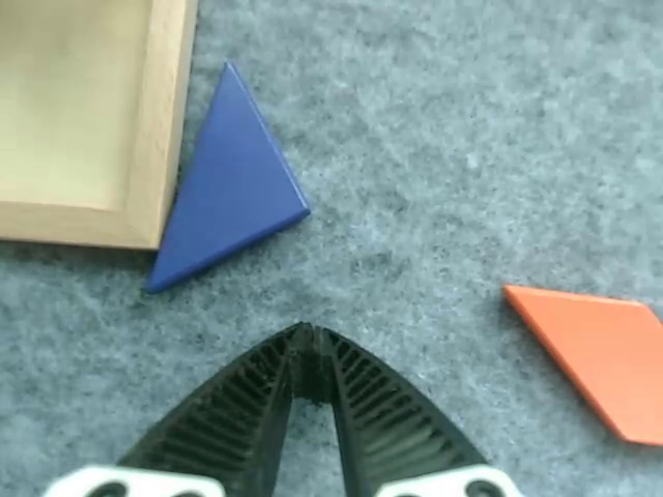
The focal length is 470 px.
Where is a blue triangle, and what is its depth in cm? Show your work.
Pixel: (229, 186)
Opposite edges: (183, 175), (302, 219)
Apparent size = sqrt((302 - 183)**2 + (219 - 175)**2) = 127 px
Physical size ~ 3.3 cm
Distance = focal length * physical size / apparent size = 470 * 3.3 / 127 = 12.2 cm
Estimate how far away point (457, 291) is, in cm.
13.1
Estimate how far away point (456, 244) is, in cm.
13.2
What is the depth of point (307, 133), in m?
0.134
